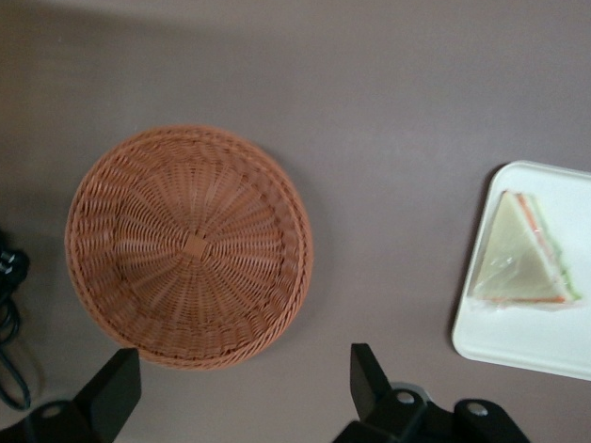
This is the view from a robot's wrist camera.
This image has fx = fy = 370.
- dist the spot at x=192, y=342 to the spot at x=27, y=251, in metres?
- 0.257 metres
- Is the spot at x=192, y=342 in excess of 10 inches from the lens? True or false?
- true
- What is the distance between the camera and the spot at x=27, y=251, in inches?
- 19.4 inches
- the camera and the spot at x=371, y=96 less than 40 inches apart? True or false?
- true
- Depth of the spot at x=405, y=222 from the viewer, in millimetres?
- 474 millimetres
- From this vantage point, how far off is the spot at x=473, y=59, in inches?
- 17.6 inches
